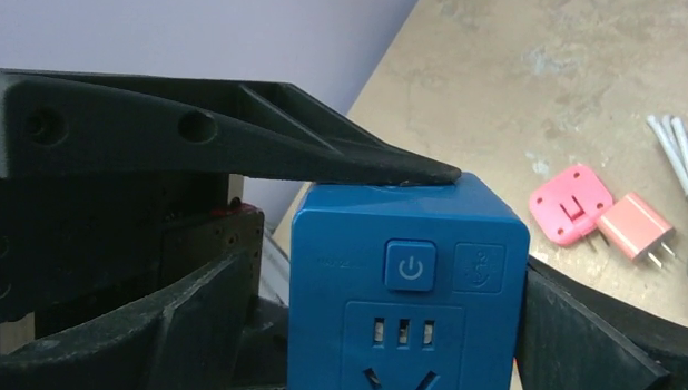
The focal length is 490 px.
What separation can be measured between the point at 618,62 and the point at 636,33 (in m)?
0.03

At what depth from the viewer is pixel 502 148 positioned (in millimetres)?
496

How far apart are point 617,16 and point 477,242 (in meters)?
0.46

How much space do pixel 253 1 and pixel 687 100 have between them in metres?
0.46

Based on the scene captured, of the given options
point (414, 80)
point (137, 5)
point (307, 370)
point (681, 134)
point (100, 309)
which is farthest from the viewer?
point (414, 80)

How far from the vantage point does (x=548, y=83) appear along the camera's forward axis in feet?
1.58

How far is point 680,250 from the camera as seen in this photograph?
1.195ft

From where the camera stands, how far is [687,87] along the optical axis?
1.287ft

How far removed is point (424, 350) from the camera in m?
0.12

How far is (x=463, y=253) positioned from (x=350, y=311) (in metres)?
0.03

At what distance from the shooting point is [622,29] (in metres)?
0.44

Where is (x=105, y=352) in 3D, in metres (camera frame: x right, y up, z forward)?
(-0.033, -0.022, 0.071)

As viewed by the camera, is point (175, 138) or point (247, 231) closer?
point (175, 138)

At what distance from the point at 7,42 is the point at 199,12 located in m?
0.18

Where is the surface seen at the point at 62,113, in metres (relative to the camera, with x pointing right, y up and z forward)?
(-0.062, 0.018, 0.110)

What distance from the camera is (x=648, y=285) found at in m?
0.37

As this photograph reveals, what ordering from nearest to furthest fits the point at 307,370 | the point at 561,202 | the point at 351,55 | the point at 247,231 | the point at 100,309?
the point at 307,370
the point at 100,309
the point at 247,231
the point at 561,202
the point at 351,55

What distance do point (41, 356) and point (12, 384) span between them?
0.01 metres

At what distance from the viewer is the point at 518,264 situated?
0.11 metres

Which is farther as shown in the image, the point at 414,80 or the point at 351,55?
the point at 351,55

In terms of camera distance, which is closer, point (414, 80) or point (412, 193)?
point (412, 193)

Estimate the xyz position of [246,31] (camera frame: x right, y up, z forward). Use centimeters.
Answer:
(-11.3, 19.2, 56.9)

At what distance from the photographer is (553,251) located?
43.1 cm
